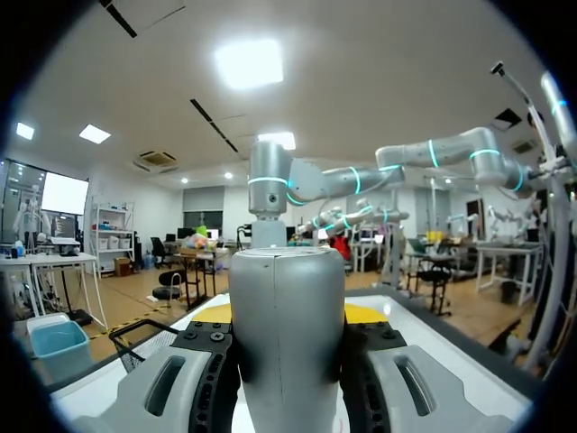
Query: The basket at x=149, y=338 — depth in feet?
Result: 0.8
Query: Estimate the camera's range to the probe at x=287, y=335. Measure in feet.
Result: 0.2
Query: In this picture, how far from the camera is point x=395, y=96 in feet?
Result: 5.7
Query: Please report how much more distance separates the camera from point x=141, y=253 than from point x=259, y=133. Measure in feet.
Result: 2.7
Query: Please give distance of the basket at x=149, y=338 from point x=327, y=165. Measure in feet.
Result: 14.1
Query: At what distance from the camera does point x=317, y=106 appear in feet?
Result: 7.2
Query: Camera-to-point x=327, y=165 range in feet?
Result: 13.5
